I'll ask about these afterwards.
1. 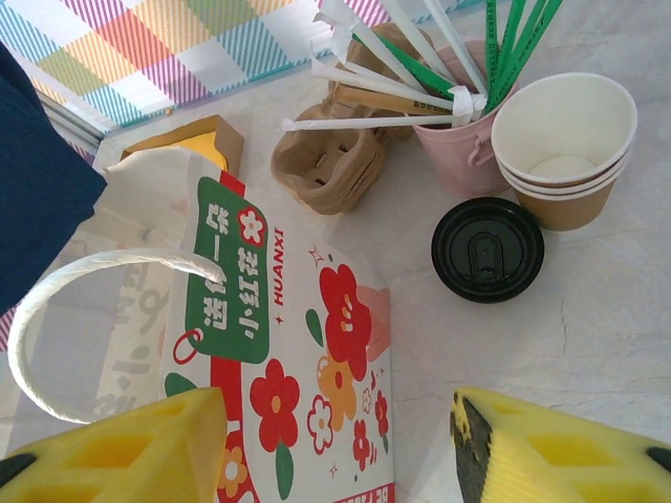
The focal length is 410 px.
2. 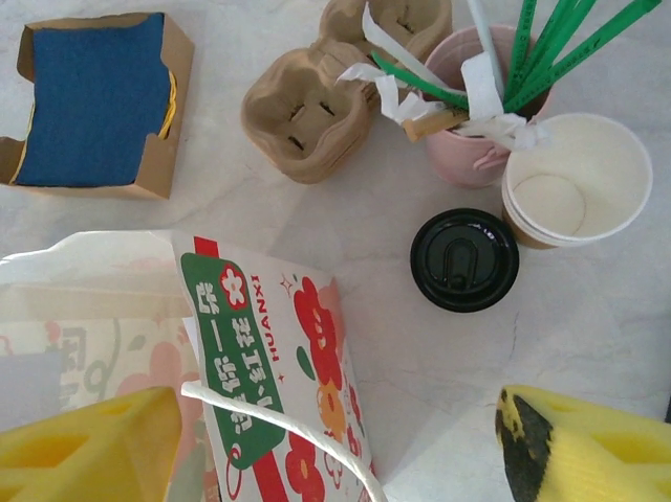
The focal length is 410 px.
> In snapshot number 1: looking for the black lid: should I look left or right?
right
